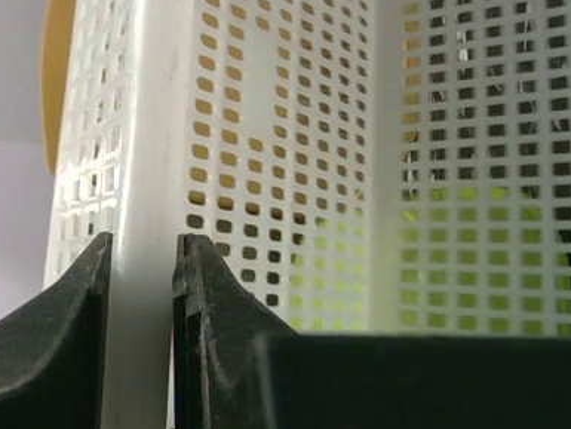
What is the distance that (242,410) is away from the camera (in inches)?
1.71

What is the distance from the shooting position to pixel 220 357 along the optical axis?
0.075m

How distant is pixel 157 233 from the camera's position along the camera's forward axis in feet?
0.403

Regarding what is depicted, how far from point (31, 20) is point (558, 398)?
804 millimetres

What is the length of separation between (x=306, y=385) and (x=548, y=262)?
27.0 centimetres

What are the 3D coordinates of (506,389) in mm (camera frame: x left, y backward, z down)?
(-11, -35, 9)

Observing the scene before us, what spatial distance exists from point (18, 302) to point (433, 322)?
0.763 metres

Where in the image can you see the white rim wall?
(141, 104)

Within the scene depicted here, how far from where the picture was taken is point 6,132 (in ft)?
3.108

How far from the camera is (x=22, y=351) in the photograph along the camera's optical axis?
75mm

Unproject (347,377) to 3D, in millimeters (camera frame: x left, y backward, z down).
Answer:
(-3, -34, 8)

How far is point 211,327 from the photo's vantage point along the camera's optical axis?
8.8cm

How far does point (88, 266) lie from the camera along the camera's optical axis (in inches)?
4.39

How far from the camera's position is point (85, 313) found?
9.0 cm
